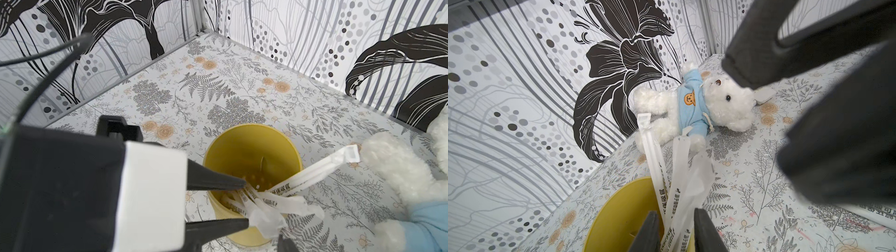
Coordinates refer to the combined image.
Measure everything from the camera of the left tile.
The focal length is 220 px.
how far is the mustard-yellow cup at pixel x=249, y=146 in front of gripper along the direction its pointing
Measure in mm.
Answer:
209 millimeters
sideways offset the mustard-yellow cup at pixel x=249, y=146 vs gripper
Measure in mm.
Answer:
right: 10 millimeters
